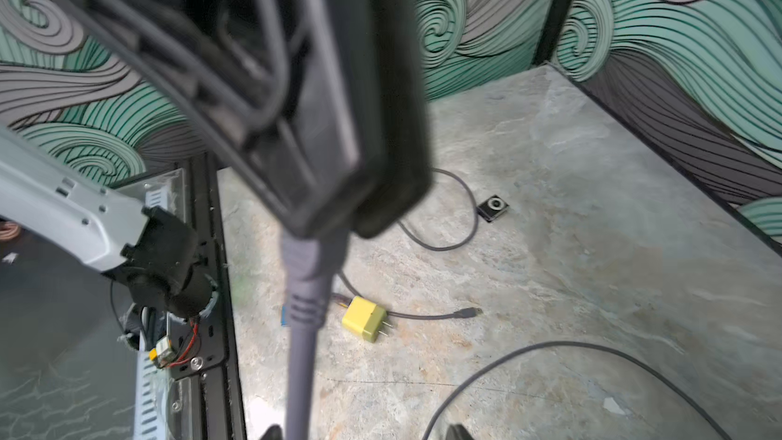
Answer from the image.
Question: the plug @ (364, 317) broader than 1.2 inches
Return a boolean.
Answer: True

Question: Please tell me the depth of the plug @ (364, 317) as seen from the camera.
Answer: The depth at the plug @ (364, 317) is 15.7 inches.

